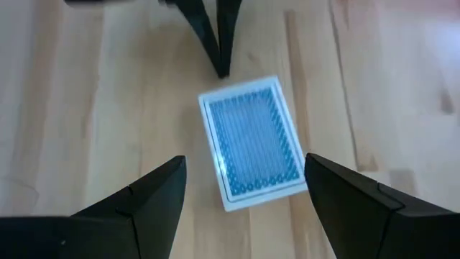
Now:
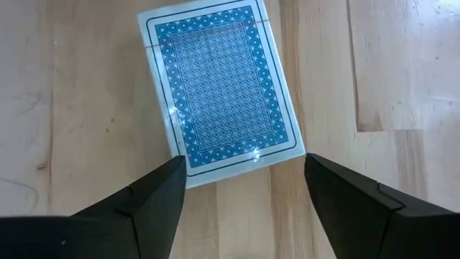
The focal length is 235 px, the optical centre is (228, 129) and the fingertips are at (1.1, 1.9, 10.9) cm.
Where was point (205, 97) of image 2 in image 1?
[241, 148]
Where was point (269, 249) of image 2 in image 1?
out of view
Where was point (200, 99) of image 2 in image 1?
[238, 149]
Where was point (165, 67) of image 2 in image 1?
[215, 128]
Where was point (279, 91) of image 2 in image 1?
[292, 143]
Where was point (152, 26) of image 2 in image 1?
[207, 103]
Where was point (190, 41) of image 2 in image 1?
[231, 111]
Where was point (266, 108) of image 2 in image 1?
[283, 155]
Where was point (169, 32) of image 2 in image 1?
[218, 106]
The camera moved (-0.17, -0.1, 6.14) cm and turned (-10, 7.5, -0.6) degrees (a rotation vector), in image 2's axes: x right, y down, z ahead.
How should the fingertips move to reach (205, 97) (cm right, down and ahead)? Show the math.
In image 1: (241, 148)
Lens distortion: small
Corrected for the turn = (241, 148) rotated by (10, -7.5, 0.6) degrees = (210, 107)
Parallax in y = 107 - 97 = 10 px
Pixels from centre = 107 - 129 = -22 px
Depth = (focal length × move down - pixels from centre × move ahead) / parallax = (235 × (-0.1) - (-22) × 6.14) / 10 = (-23.5 - (-135.08)) / 10 = 111.58 / 10 = 11.2 cm
Right of the camera = (x - centre x) × depth / focal length = (205 - 228) × 11.2 / 235 = -1.1 cm
Down from the camera = (y - centre y) × depth / focal length = (97 - 129) × 11.2 / 235 = -1.5 cm
From the fingertips = (right, down, depth) - fingertips = (-1.1, -1.5, 11.2) - (1.1, 1.9, 10.9) = (-2.2, -3.4, 0.3) cm
Is that point where the fingertips would close? no
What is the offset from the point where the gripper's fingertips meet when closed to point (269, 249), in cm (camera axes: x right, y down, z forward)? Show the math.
In image 1: out of view, so can't triangulate
Depth ≈ 14.4 cm
Right of the camera = (x - centre x) × depth / focal length = (269 - 228) × 14.4 / 235 = 2.5 cm
Down from the camera = (y - centre y) × depth / focal length = (249 - 129) × 14.4 / 235 = 7.4 cm
From the fingertips = (right, down, depth) - fingertips = (2.5, 7.4, 14.4) - (1.1, 1.9, 10.9) = (1.4, 5.5, 3.5) cm
Is that point where the fingertips would close? no
